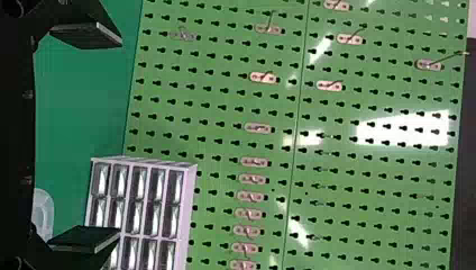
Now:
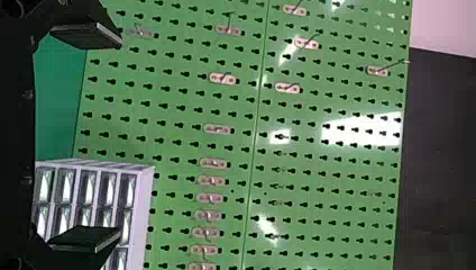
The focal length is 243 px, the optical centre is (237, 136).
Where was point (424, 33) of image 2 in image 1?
out of view
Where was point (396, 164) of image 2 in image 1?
[451, 166]
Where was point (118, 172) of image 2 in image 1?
[167, 169]
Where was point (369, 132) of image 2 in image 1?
[420, 130]
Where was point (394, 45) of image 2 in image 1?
[448, 36]
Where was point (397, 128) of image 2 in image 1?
[452, 126]
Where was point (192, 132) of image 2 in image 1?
[233, 131]
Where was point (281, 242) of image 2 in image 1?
[322, 244]
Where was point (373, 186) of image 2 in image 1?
[424, 188]
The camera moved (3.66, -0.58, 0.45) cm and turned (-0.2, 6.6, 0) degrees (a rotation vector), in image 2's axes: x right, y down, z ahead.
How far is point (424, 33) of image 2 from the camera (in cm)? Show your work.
In image 1: out of view, so can't triangulate
Depth ≈ 95.6 cm
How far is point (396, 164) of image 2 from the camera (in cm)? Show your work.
In image 1: (451, 166)
Lens distortion: small
With the camera's turn undone = (451, 166) rotated by (0.2, -6.6, 0) degrees = (406, 163)
Disparity in x = 406 - 396 = 10 px
Pixels from centre = 406 - 237 = 169 px
Depth = (focal length · move right - pixels from centre · move ahead) / disparity = (243 · 3.66 - 169 · 0.45) / 10 = (889.38 - 76.05) / 10 = 813.33 / 10 = 81.3 cm
